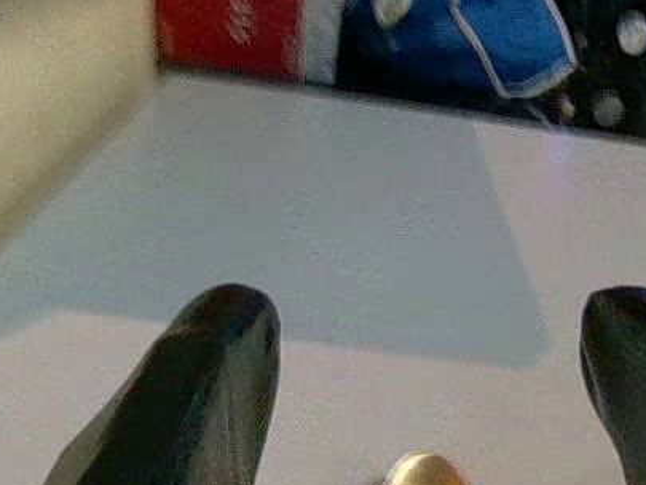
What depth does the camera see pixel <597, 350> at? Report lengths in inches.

~3.8 inches

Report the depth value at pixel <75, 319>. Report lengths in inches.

~12.0 inches

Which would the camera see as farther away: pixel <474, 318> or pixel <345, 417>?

pixel <474, 318>

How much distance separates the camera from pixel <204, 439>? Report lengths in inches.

~2.6 inches

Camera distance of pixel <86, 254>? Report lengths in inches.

~14.0 inches

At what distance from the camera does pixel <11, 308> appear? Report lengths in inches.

~12.2 inches

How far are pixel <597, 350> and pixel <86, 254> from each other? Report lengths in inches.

~12.2 inches

